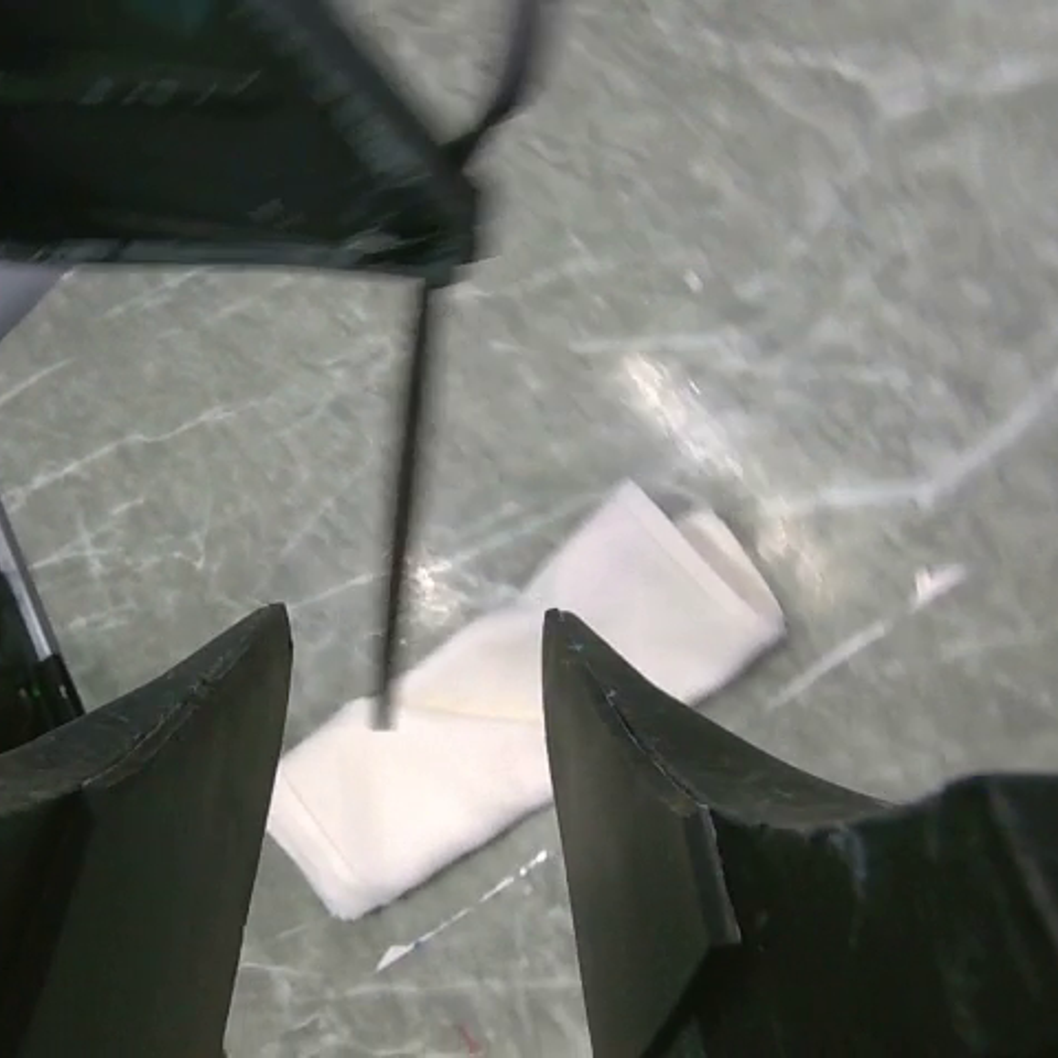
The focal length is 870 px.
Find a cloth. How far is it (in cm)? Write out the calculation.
Position in the image: (373, 810)
Edges: (306, 877), (733, 536)
Size in pixels = √((733 - 306)² + (877 - 536)²) = 546 px
True size ≈ 26.0 cm
Distance from the camera = focal length × true size / size in pixels = 870 × 26.0 / 546 = 41.4 cm
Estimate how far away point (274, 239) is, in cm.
13.0
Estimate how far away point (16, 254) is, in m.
0.13
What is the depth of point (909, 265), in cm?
38.3
